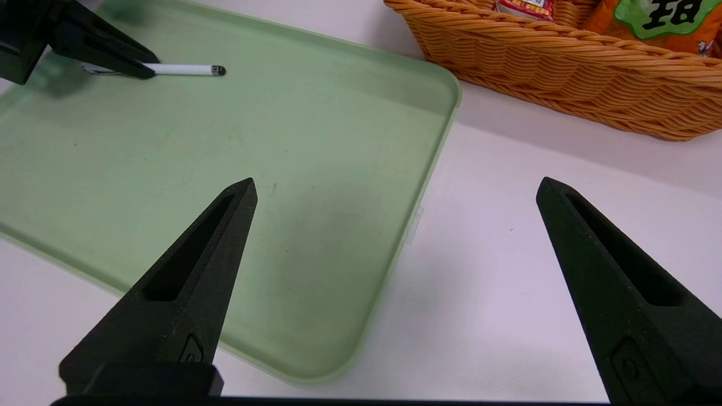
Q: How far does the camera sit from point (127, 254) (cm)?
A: 26.4 centimeters.
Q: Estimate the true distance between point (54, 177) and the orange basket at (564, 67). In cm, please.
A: 40.1 centimeters.
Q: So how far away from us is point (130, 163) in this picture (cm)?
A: 29.9 centimeters.
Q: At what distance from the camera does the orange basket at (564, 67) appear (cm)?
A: 25.1 centimeters.
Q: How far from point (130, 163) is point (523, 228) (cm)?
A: 31.3 centimeters.
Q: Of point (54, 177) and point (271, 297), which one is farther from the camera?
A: Point (54, 177).
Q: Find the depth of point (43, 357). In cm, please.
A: 23.5 centimeters.
